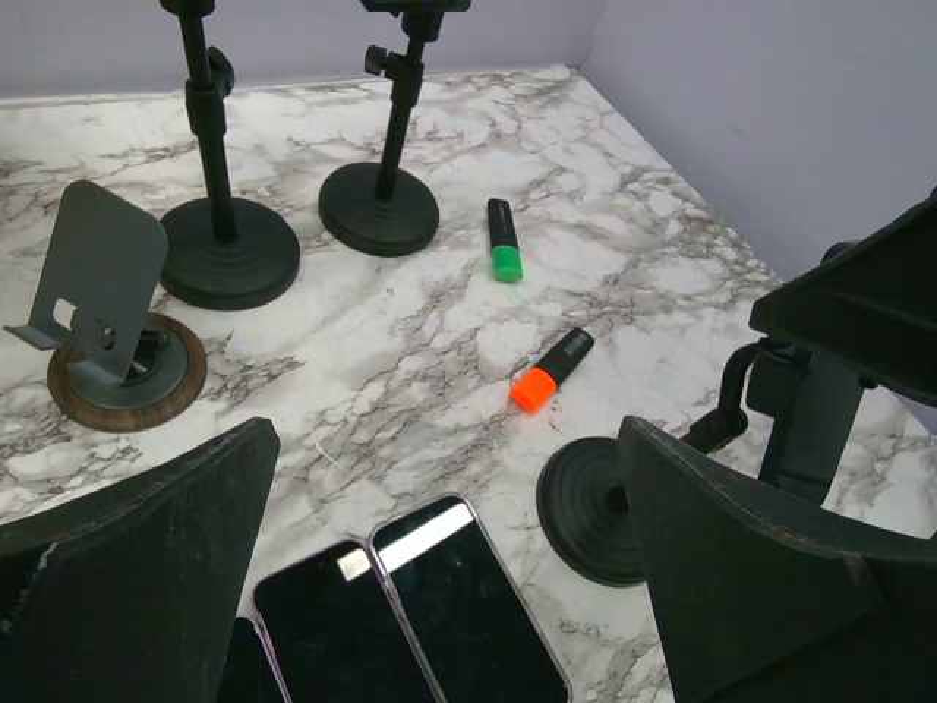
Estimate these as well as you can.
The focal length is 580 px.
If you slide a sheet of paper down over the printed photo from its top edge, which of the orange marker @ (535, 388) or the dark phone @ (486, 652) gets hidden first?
the orange marker

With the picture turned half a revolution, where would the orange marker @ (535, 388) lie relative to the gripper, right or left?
left

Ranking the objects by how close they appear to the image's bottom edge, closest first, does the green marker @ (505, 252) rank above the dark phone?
no

